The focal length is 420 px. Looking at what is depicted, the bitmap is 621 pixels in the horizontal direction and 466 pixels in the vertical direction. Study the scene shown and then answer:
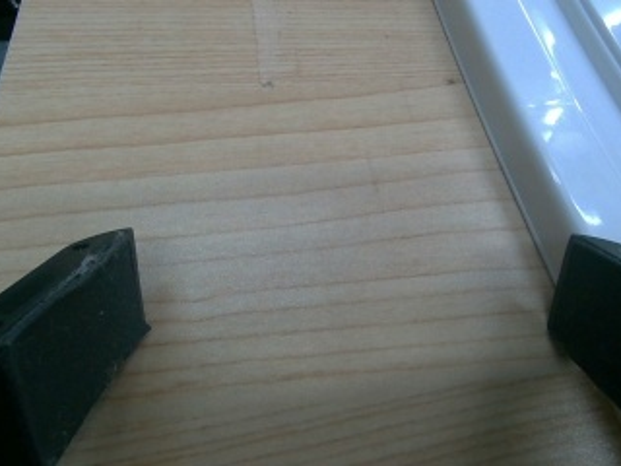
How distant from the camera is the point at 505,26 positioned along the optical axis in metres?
0.13

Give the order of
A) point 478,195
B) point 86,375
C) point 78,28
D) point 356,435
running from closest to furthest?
point 86,375 < point 356,435 < point 478,195 < point 78,28

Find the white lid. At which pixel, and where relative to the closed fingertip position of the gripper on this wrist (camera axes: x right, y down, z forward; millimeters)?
(575, 107), offset (69, -44, 9)

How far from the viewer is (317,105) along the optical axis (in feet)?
0.41

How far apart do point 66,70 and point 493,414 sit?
0.500 feet

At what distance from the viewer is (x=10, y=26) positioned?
3.359 ft

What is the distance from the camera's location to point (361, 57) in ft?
0.44

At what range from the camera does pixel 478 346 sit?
9.8cm

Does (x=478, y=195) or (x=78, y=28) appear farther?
(x=78, y=28)

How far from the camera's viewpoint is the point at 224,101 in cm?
12.7

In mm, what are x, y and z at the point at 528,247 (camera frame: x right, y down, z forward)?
(56, 4, 108)

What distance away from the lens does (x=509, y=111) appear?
0.12 m

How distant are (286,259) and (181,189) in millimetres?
35

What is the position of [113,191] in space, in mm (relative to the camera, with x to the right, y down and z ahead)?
(-53, -11, 113)

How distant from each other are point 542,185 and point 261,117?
8.0 cm

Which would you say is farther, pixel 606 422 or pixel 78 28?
pixel 78 28

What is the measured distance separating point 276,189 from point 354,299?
36mm

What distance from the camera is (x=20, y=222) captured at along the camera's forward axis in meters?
0.11
